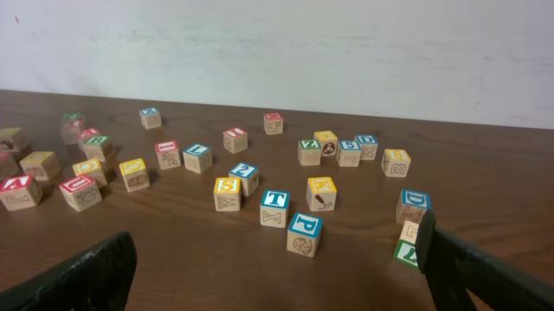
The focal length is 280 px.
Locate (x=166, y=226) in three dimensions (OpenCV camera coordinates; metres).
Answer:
(-0.124, 0.083, 0.322)

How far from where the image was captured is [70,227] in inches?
12.54

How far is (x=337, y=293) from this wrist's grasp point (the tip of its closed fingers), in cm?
19.7

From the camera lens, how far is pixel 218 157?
449 millimetres

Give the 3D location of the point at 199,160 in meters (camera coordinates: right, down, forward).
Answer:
(-0.106, 0.008, 0.397)

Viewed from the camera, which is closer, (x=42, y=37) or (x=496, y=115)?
(x=496, y=115)

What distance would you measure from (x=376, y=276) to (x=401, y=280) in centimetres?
2.4

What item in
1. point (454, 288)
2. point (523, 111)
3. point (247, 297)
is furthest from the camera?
point (523, 111)

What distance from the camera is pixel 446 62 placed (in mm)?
521

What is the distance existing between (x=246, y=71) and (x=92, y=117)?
0.330 m

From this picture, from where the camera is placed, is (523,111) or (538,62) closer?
(538,62)

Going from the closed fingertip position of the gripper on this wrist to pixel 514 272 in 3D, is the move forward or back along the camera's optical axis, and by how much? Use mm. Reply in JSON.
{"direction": "back", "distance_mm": 29}

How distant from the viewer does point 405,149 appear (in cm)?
48.6

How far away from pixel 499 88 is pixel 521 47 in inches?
2.96

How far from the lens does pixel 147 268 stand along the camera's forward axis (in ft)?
0.903

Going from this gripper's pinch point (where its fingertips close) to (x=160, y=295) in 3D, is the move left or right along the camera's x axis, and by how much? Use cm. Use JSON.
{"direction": "left", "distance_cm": 10.2}

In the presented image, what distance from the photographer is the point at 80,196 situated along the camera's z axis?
33.3 cm

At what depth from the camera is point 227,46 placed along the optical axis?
567 millimetres

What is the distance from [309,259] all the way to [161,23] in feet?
1.752

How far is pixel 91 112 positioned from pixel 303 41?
46.5cm

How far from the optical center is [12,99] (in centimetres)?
64.7

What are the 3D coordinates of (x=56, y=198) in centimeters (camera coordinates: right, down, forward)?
(-28.2, 5.7, 36.0)

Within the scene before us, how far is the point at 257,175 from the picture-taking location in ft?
1.242

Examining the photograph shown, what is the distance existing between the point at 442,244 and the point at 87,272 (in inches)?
3.86

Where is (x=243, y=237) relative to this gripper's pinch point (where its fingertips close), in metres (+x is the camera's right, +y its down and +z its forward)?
(-0.034, 0.057, 0.217)

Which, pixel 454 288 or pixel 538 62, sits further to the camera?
pixel 538 62

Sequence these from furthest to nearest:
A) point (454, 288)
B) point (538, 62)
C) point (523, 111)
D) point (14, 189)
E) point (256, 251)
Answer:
point (523, 111), point (538, 62), point (14, 189), point (256, 251), point (454, 288)
